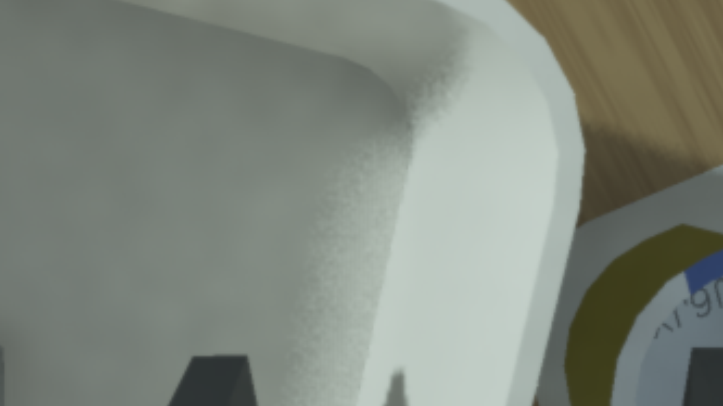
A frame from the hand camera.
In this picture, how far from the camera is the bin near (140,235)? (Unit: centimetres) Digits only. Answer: 16.8
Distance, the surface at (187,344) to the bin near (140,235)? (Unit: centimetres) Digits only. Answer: 2.6
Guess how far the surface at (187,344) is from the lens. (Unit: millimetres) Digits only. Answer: 172
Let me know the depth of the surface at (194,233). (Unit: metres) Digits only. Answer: 0.169
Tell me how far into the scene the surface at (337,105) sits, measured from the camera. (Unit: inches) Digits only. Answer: 6.7
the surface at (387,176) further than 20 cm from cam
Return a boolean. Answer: false
